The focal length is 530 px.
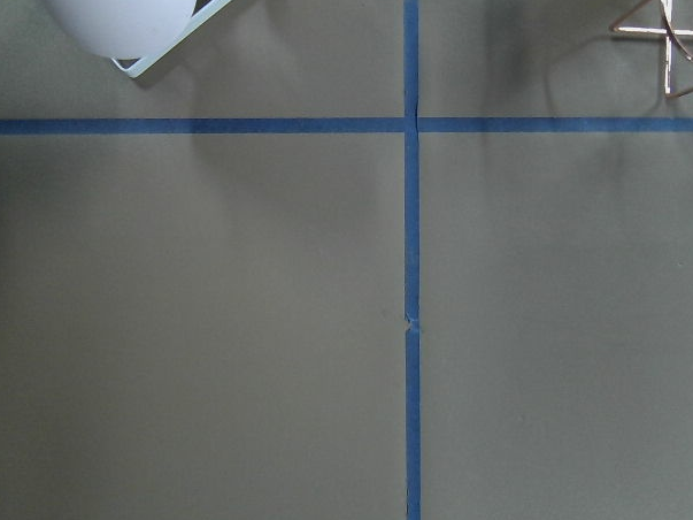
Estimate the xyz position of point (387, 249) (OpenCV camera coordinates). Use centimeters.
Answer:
(2.8, -0.7, 36.5)

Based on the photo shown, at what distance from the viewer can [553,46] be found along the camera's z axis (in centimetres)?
36.5

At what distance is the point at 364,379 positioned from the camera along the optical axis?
368mm

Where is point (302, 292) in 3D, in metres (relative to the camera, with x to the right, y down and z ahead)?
(-0.030, 0.022, 0.363)

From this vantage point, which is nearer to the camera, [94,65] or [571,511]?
[94,65]

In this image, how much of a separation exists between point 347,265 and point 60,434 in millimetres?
226

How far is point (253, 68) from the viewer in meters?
0.354

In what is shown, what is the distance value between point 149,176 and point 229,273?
3.24 inches

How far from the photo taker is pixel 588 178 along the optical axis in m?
0.370

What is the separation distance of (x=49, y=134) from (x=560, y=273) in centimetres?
35.5

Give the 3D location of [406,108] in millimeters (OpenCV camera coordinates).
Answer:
(40, -101, 361)

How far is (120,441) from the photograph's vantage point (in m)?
0.360

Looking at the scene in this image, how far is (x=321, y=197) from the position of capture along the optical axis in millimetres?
361

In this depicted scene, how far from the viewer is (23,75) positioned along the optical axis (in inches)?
13.62

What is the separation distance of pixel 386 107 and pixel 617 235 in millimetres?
183

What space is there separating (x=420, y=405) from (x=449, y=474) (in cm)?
5.4

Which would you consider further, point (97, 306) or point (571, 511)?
point (571, 511)

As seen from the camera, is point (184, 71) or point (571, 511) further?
point (571, 511)

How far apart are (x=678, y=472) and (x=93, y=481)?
0.413 m

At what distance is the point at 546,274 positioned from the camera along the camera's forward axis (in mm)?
372

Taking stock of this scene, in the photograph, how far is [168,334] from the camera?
0.359 m
